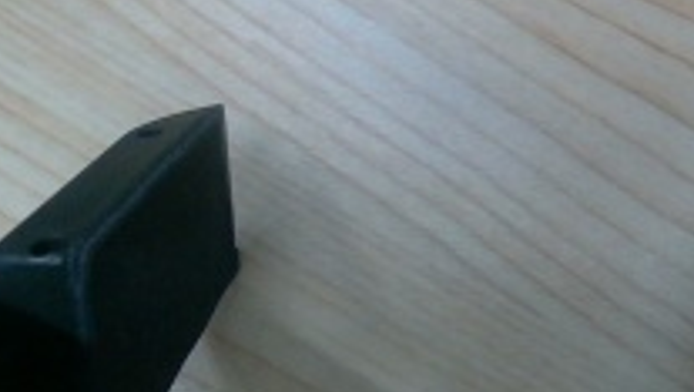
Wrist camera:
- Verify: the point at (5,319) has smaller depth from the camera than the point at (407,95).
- yes
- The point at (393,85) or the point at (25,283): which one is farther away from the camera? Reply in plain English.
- The point at (393,85) is further away.
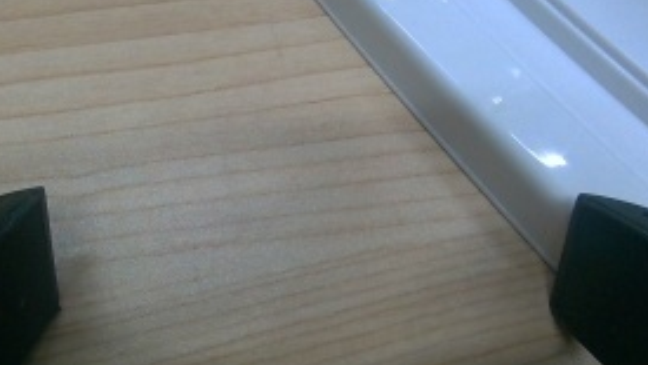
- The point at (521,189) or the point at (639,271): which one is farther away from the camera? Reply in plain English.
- The point at (521,189) is further away.
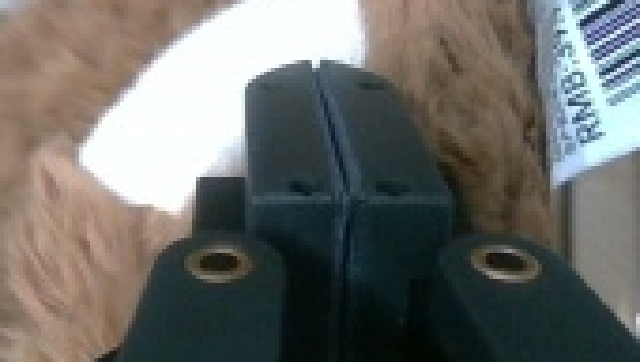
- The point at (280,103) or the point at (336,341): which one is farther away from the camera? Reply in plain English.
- The point at (280,103) is further away.
